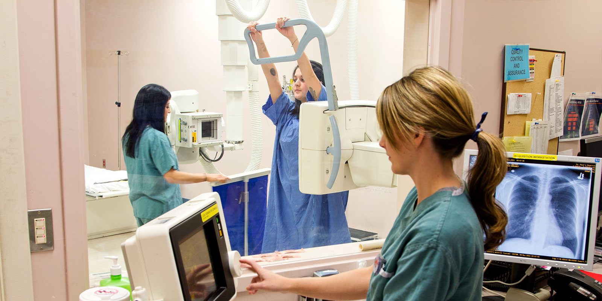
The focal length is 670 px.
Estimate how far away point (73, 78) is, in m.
1.821
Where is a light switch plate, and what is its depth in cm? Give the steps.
Location: (48, 230)
Edge pixels: (39, 209), (42, 251)
Span in the image = sqrt((42 - 39)^2 + (251 - 209)^2) = 42 px
Real span: about 11.4 cm
Distance = focal length * real span / span in the image = 670 * 11.4 / 42 = 181.9 cm
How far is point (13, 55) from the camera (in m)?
1.717
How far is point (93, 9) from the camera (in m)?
1.945
